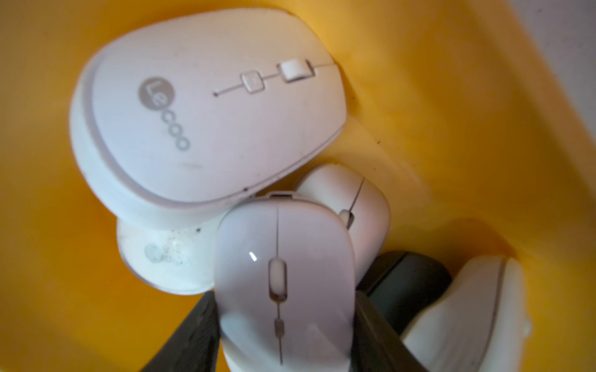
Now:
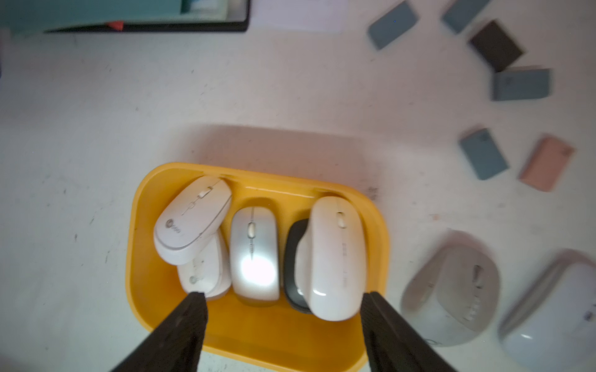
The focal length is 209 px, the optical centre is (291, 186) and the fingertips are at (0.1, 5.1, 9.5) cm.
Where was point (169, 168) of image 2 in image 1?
out of view
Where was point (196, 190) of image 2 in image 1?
[274, 44]
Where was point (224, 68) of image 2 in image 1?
out of view
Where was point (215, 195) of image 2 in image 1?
[319, 101]
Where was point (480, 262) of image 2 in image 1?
out of view
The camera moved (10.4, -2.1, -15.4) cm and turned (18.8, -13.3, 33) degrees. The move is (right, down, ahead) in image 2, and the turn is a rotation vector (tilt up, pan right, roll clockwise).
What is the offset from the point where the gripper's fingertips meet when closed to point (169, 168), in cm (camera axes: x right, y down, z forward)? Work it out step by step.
Same point in image 1: out of view, so can't triangulate
Estimated depth ≈ 20.5 cm
Right of the camera ≈ -11.9 cm
Down from the camera ≈ -1.6 cm
From the fingertips = (right, down, depth) − fingertips = (-11.9, -1.6, 20.5) − (0.1, 5.1, 9.5) = (-12.0, -6.7, 11.0) cm
Would the fingertips close on that exact spot? no
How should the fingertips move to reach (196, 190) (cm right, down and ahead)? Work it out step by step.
Same point in image 1: (274, 44)
Lens distortion: small
Without the rotation = (274, 44) rotated by (-18.8, 13.3, -33) degrees = (274, 141)
Disparity in x = 274 − 196 = 78 px
Pixels from centre = 274 − 291 = -17 px
Depth = (focal length × move right − pixels from centre × move ahead) / disparity = (209 × 10.4 − (-17) × (-15.4)) / 78 = (2173.6 − 261.8) / 78 = 1911.8 / 78 = 24.5 cm
Right of the camera = (x − centre x) × depth / focal length = (196 − 291) × 24.5 / 209 = -11.1 cm
Down from the camera = (y − centre y) × depth / focal length = (190 − 186) × 24.5 / 209 = 0.5 cm
From the fingertips = (right, down, depth) − fingertips = (-11.1, 0.5, 24.5) − (0.1, 5.1, 9.5) = (-11.2, -4.6, 15.0) cm
Would the fingertips close on that exact spot? no
